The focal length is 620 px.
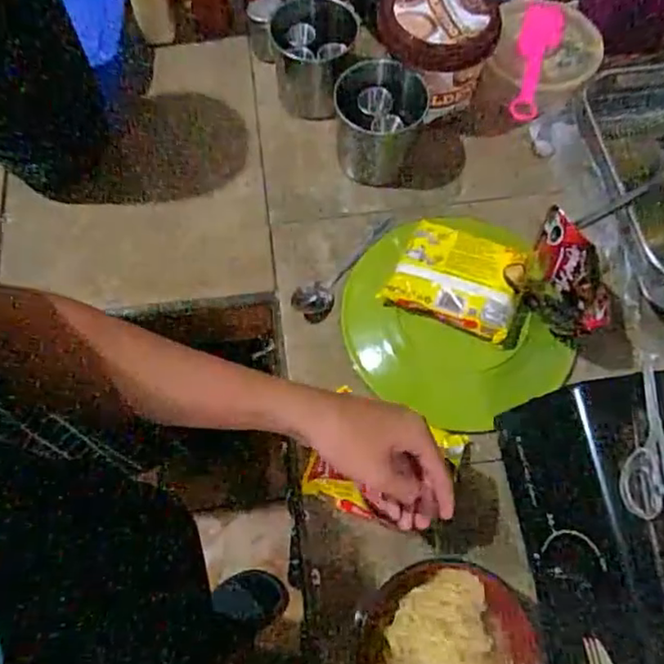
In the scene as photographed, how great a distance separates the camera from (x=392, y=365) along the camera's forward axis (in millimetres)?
762

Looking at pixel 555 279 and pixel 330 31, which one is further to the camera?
pixel 330 31

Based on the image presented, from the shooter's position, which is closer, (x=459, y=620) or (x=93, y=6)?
(x=459, y=620)

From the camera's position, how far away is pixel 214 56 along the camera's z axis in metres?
0.82

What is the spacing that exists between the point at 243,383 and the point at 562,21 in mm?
606

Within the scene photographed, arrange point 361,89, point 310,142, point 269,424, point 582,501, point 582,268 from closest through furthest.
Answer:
point 269,424
point 582,501
point 582,268
point 361,89
point 310,142

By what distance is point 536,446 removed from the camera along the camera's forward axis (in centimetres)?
53.4

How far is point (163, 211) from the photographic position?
2.415 ft

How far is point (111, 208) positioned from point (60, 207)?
64 millimetres

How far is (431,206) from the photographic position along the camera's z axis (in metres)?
0.73

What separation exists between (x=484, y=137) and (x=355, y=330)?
0.953 feet

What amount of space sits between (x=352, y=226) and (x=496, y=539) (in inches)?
14.74

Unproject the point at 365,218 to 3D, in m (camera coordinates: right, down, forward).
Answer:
(0.040, -0.133, 0.728)

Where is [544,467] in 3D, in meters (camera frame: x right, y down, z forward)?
(0.180, 0.115, 0.526)

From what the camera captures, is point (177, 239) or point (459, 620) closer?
point (459, 620)

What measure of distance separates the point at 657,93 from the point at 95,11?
0.71 metres

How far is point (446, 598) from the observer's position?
1.643ft

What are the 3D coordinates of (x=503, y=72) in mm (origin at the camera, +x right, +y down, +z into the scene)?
(192, -291, 697)

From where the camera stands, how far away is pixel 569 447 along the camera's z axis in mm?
518

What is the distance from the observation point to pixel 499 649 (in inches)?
19.90

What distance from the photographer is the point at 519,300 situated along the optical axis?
2.028ft

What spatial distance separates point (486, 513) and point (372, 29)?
1.782 feet

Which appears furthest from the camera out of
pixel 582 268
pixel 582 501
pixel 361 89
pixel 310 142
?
pixel 310 142
